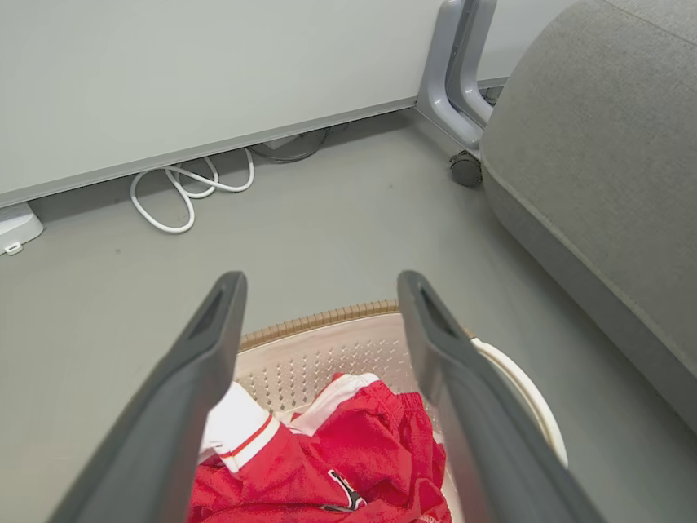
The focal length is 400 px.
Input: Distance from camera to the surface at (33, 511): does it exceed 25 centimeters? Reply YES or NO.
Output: YES
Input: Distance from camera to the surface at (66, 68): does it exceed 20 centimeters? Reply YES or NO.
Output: YES
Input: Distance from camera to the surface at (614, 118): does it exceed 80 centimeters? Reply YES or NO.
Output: NO
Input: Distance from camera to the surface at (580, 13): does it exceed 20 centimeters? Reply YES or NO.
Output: YES
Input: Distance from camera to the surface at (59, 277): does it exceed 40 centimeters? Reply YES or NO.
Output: YES
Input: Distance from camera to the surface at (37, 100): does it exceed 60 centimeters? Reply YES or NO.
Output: NO
